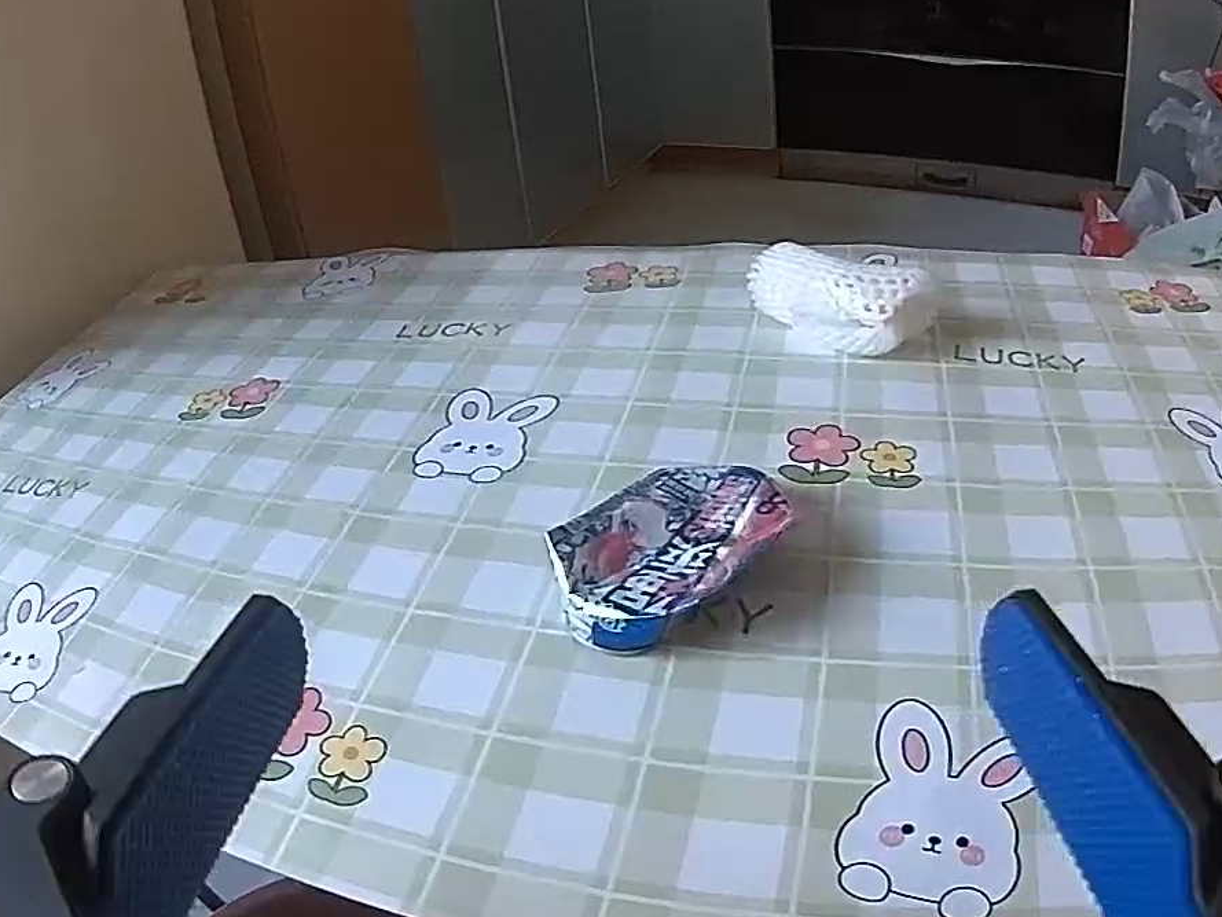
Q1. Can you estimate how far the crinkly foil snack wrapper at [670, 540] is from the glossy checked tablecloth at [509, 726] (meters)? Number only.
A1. 0.115

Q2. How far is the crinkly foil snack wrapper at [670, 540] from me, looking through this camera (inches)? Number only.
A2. 15.4

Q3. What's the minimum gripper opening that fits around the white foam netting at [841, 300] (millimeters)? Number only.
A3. 65

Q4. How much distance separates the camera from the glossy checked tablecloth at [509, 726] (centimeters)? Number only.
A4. 33.2

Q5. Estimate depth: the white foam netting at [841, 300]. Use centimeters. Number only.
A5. 54.5

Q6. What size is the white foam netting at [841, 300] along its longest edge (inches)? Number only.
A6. 5.2

